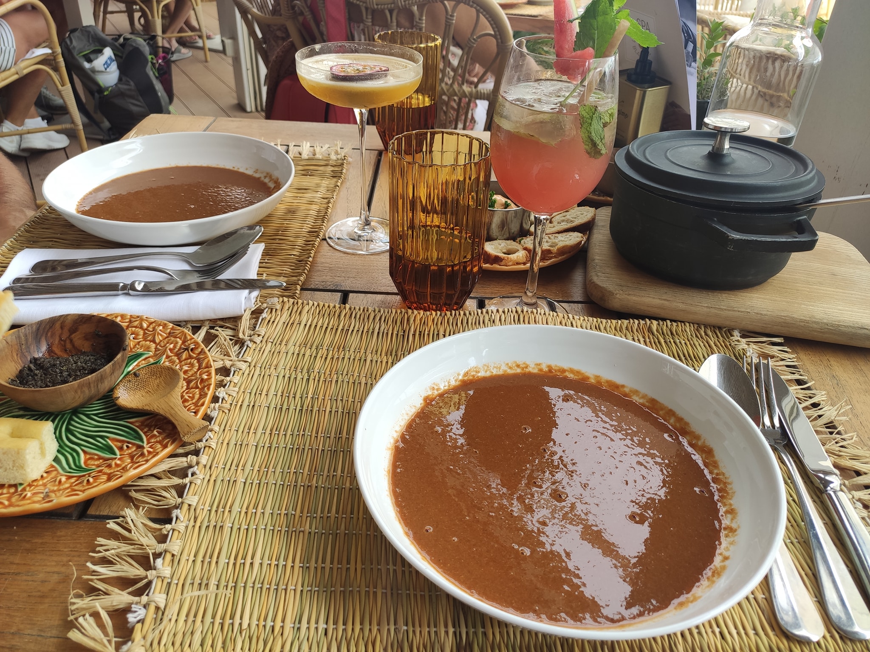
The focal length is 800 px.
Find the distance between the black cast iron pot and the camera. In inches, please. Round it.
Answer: About 23 inches from the camera.
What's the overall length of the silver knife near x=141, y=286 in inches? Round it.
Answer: My estimate is 8 inches.
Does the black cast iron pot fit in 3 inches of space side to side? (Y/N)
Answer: N
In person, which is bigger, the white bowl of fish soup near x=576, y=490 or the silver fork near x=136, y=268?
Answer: my pick is the white bowl of fish soup
